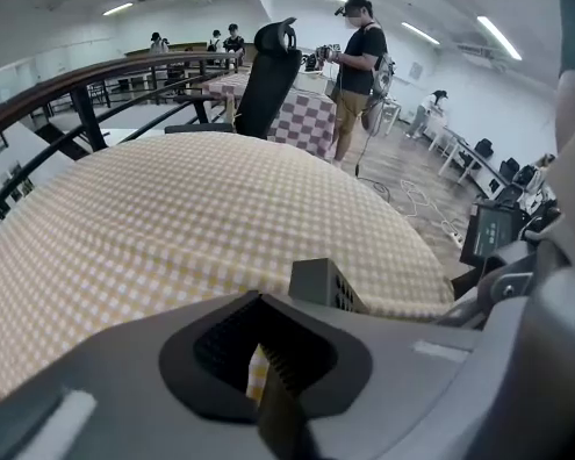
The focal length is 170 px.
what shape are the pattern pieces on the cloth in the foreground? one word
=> Square
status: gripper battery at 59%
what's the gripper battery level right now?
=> 59%
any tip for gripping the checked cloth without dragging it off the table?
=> Pinch a small fold, lift gently.
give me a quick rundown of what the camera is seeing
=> The gripper is in the foreground over a surface covered with a yellow and white checked cloth. Behind it there's a black high-backed chair, another table with a checked cloth and a person in a dark shirt and cap holding some equipment. More people and desks are further back in a bright room with white walls.
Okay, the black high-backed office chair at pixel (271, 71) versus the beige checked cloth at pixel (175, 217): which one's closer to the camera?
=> beige checked cloth
